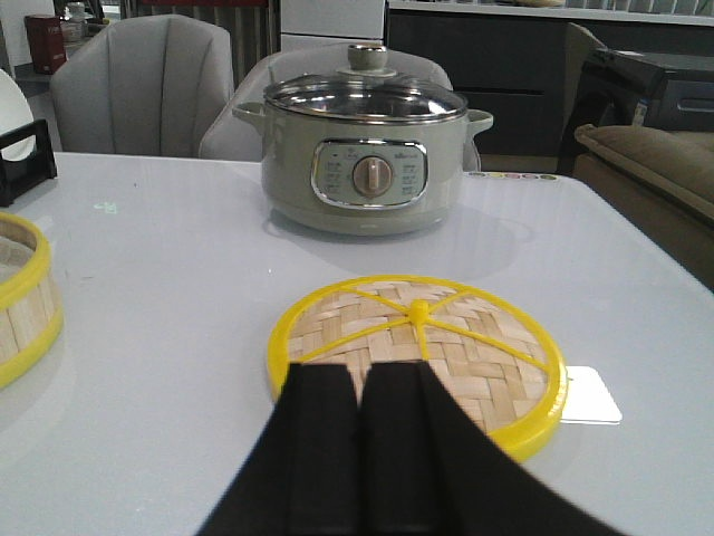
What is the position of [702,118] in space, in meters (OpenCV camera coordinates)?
(1.092, -0.425, 1.734)

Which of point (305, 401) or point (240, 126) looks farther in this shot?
point (240, 126)

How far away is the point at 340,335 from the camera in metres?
0.399

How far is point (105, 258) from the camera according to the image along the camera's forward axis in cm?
55.9

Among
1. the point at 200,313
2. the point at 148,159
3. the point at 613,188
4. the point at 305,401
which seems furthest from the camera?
the point at 613,188

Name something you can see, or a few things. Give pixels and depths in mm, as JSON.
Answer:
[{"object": "flat woven lid", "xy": [446, 335], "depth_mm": 395}]

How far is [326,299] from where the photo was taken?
46.2 centimetres

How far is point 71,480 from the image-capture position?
315 millimetres

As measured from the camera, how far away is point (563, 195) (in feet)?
2.684

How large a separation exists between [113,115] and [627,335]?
1.416m

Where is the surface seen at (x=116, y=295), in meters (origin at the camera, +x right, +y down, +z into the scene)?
(-0.213, 0.036, 0.496)

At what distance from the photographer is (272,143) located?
61.3 centimetres

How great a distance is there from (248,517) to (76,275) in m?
0.520

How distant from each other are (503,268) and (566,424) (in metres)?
0.234

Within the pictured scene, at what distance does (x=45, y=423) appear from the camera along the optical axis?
13.89 inches

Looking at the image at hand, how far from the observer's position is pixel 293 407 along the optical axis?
0.098 m

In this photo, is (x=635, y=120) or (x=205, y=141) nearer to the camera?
(x=205, y=141)

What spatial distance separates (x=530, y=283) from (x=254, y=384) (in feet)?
1.009
